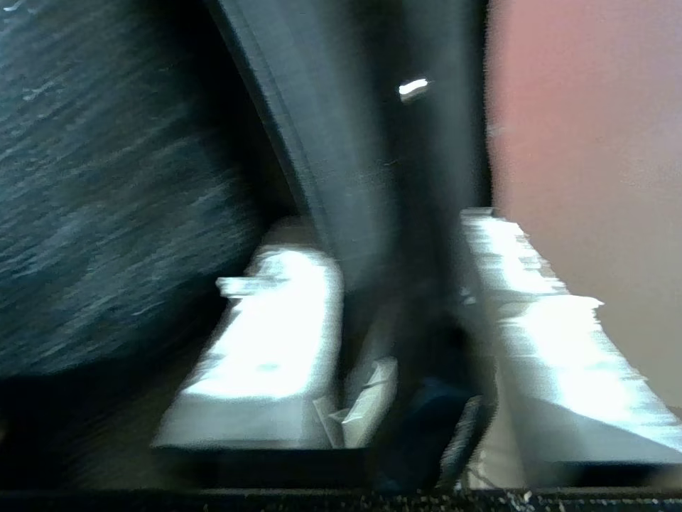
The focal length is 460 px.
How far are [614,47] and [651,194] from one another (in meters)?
0.12

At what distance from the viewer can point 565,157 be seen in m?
0.38

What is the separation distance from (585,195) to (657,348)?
0.17 meters

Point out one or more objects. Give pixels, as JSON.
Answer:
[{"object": "dark handle", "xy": [356, 177]}]

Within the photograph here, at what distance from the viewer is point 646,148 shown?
0.34m

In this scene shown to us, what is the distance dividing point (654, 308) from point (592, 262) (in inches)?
2.60

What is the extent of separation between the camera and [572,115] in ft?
1.17

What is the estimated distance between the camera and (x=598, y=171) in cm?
36.6

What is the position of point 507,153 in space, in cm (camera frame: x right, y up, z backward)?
(15.2, 9.3, -41.1)

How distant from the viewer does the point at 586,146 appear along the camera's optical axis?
1.190 ft

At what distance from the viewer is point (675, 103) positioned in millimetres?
308

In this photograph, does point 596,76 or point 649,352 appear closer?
point 596,76

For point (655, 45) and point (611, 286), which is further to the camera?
point (611, 286)

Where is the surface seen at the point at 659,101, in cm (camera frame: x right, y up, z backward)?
(22.7, 11.0, -31.4)

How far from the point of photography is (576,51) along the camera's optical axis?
333 millimetres

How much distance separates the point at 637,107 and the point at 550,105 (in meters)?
0.06

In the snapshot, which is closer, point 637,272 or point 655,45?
point 655,45

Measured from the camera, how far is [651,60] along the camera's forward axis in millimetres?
305
